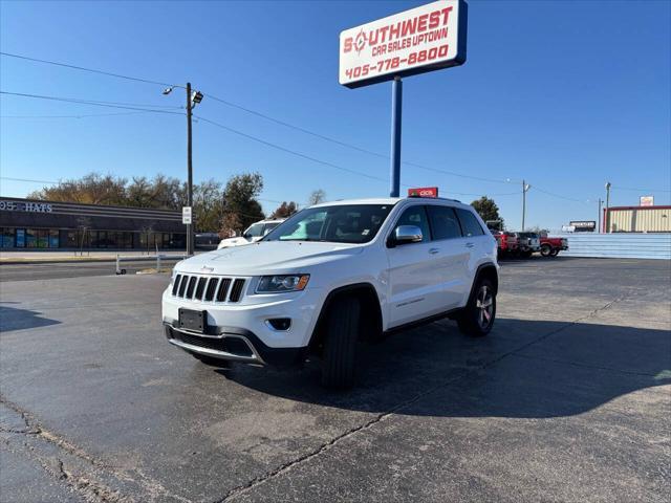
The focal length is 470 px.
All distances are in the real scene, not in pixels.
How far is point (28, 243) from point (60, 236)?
108 inches

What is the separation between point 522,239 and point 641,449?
29.5 meters

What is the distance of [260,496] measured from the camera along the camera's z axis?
2.63 meters

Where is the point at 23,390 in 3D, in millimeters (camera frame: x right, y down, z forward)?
(-2916, 1299, 4371)

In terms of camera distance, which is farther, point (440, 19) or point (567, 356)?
point (440, 19)

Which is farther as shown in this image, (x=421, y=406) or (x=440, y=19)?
(x=440, y=19)

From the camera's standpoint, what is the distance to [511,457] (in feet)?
10.2

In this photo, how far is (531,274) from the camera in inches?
724

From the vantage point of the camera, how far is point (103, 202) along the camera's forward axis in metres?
65.6

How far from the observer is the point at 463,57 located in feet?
47.5

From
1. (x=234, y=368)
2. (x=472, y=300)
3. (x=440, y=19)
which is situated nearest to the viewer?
(x=234, y=368)

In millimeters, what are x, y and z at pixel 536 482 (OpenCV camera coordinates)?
(1203, 1385, 2801)

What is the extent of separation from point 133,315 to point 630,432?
755cm

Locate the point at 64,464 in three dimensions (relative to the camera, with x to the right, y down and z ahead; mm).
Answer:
(-1718, 1352, 2963)

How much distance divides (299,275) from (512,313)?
629cm

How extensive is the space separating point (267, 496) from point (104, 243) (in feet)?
175

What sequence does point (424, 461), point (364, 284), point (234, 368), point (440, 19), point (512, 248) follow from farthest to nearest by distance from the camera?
point (512, 248)
point (440, 19)
point (234, 368)
point (364, 284)
point (424, 461)

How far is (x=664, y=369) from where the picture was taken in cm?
531

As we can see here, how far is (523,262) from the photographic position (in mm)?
27016

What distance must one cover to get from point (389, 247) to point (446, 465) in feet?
7.23

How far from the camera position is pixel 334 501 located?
8.46 feet

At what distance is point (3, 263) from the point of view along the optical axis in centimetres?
2700

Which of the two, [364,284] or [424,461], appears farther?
[364,284]
